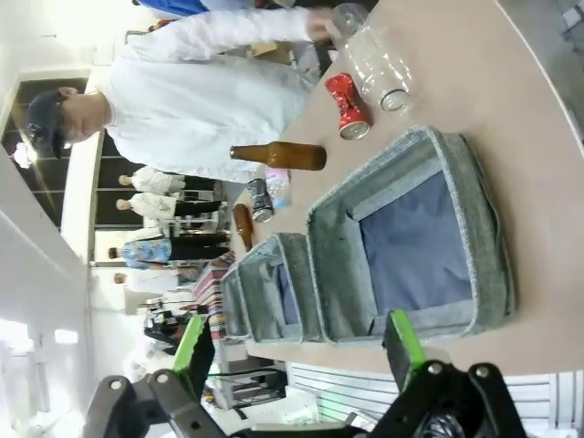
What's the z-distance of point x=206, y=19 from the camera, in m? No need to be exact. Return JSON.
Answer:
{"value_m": 0.71}
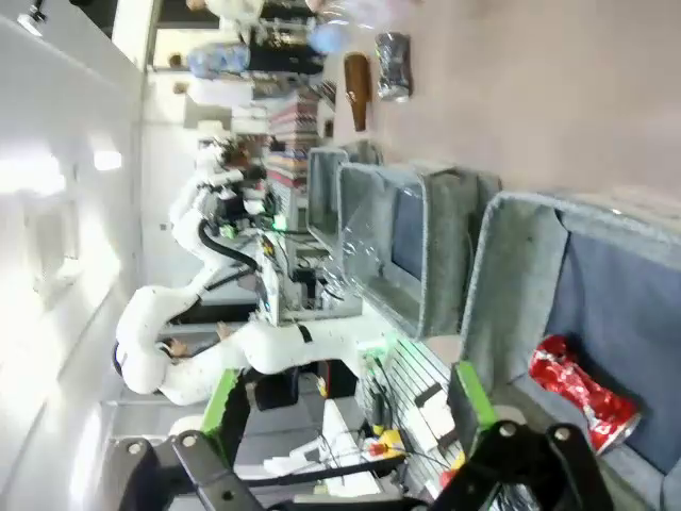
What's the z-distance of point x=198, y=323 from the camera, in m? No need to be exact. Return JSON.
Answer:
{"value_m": 5.17}
